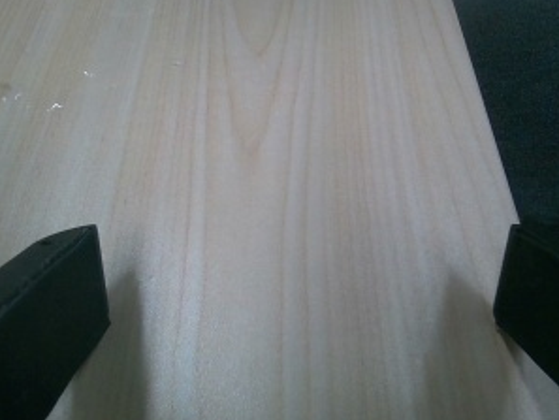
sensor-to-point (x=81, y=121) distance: 12.2 cm
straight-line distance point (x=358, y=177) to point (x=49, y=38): 11.5 cm
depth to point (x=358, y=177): 11.9 cm
